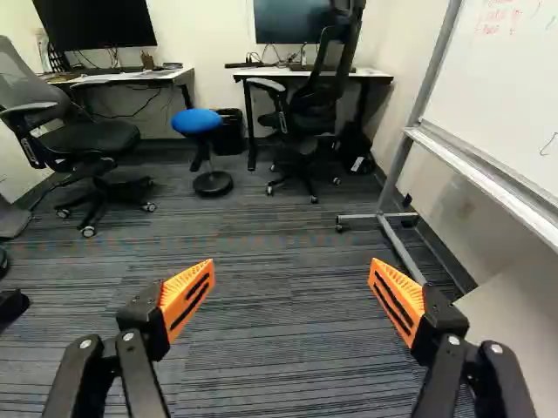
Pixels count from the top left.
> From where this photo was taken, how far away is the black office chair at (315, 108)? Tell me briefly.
About 1.31 metres.
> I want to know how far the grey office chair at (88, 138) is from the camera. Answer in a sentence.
The camera is 1.17 metres from the grey office chair at (88, 138).
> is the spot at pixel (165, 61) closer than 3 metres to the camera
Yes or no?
yes
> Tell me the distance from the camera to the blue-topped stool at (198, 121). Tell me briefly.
1.28 metres, roughly.
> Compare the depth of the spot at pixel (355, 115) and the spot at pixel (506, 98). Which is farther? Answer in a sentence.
The spot at pixel (355, 115) is further away.
